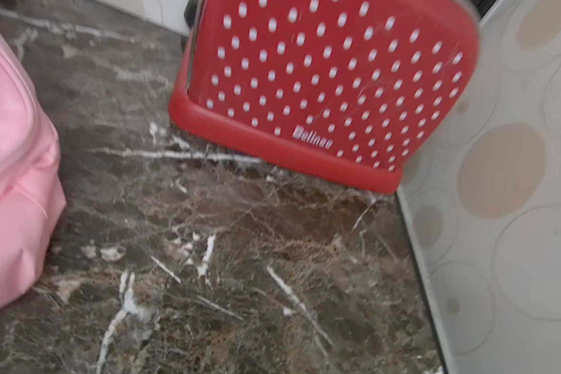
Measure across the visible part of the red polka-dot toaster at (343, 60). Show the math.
Real span ≈ 24.6 cm
Edges: (197, 19), (459, 94)
Span in pixels = √((459 - 197)² + (94 - 19)²) = 273 px
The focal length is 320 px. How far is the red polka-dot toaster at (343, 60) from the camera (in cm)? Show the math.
Distance = focal length · real span / span in pixels = 320 · 24.6 / 273 = 28.8 cm
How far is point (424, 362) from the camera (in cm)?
31.3
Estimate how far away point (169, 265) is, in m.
0.256
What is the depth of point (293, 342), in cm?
27.1
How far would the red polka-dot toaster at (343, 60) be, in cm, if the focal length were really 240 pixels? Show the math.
Distance = focal length · real span / span in pixels = 240 · 24.6 / 273 = 21.6 cm
